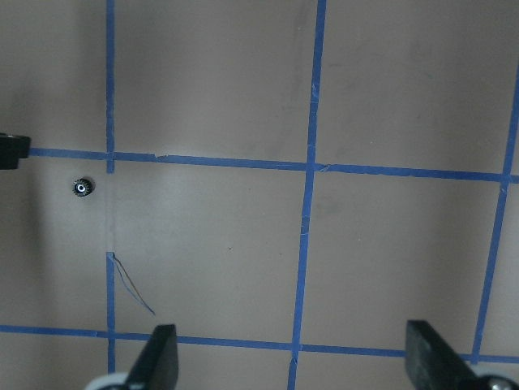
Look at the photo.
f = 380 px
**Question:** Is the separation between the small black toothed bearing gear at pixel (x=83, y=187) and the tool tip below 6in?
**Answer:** no

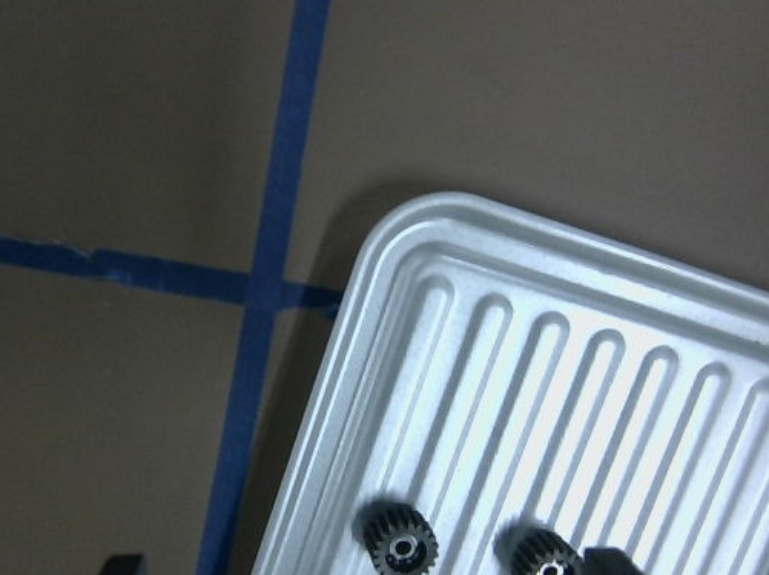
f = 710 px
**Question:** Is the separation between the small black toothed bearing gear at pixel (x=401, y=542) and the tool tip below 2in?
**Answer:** no

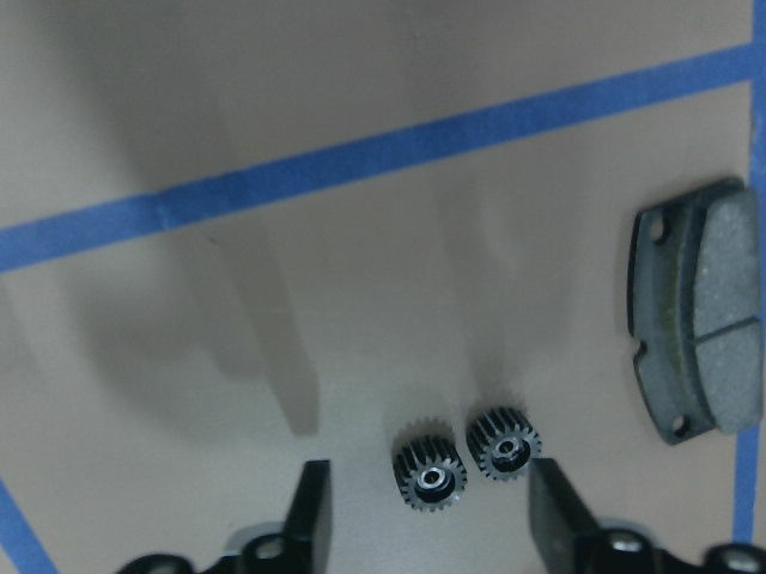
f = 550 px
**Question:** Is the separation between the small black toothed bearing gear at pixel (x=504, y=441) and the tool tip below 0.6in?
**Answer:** no

